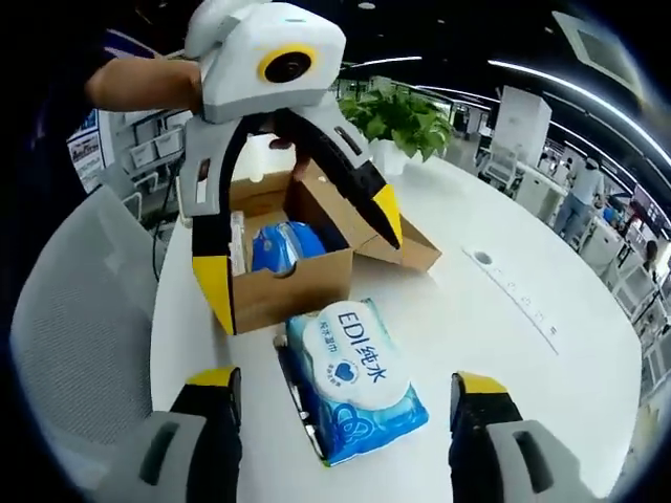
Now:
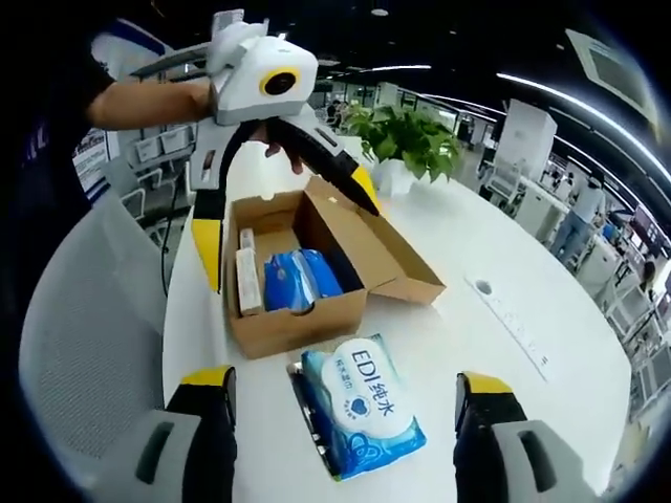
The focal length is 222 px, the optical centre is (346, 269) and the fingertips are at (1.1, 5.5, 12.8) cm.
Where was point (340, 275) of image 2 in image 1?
[327, 241]
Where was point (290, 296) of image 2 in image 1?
[275, 263]
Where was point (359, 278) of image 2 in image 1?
[345, 240]
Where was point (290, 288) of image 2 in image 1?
[276, 256]
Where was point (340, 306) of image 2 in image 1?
[323, 266]
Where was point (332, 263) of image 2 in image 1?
[320, 233]
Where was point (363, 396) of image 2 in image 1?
[349, 360]
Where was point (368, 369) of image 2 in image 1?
[356, 331]
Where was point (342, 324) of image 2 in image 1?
[329, 288]
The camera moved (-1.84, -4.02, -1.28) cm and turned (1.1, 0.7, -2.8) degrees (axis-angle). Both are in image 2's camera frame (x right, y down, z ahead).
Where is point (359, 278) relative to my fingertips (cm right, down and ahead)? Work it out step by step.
In image 1: (345, 240)
Lens distortion: small
Corrected for the turn = (345, 240) rotated by (-1.1, -0.7, 2.8) degrees = (344, 244)
Disparity in y = 244 - 278 = -34 px
Pixels from centre = 244 - 269 = -25 px
Depth = (focal length * move down - pixels from centre * move ahead) / disparity = (222 * (-4.02) - (-25) * (-1.28)) / (-34) = (-892.44 - 32) / (-34) = -924.44 / (-34) = 27.2 cm
Right of the camera = (x - centre x) * depth / focal length = (359 - 346) * 27.2 / 222 = 1.6 cm
Down from the camera = (y - centre y) * depth / focal length = (278 - 269) * 27.2 / 222 = 1.1 cm
Offset = (right, down, depth) - fingertips = (1.6, 1.1, 27.2) - (1.1, 5.5, 12.8) = (0.5, -4.4, 14.4) cm
Between the fingers? no
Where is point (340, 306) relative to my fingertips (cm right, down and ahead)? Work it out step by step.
In image 1: (323, 266)
Lens distortion: small
Corrected for the turn = (323, 266) rotated by (-1.1, -0.7, 2.8) degrees = (320, 269)
Disparity in y = 269 - 306 = -37 px
Pixels from centre = 269 - 269 = 0 px
Depth = (focal length * move down - pixels from centre * move ahead) / disparity = (222 * (-4.02) - 0 * (-1.28)) / (-37) = (-892.44 - 0) / (-37) = -892.44 / (-37) = 24.1 cm
Right of the camera = (x - centre x) * depth / focal length = (340 - 346) * 24.1 / 222 = -0.7 cm
Down from the camera = (y - centre y) * depth / focal length = (306 - 269) * 24.1 / 222 = 4.0 cm
Offset = (right, down, depth) - fingertips = (-0.7, 4.0, 24.1) - (1.1, 5.5, 12.8) = (-1.8, -1.5, 11.3) cm
Between the fingers? no
